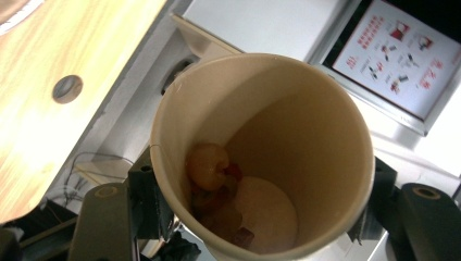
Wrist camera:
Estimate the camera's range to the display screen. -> 135.1 cm
